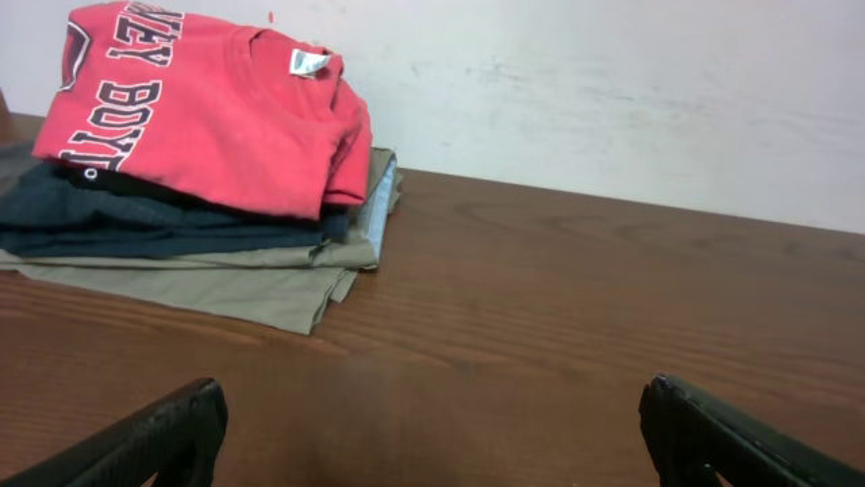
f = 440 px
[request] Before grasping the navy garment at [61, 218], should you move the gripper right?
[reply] no
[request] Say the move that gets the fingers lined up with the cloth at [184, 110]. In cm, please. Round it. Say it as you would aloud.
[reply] left by nineteen centimetres / up by two centimetres
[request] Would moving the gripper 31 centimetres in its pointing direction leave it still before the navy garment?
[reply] no
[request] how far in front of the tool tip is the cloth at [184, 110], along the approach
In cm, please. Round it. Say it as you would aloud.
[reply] twenty-seven centimetres
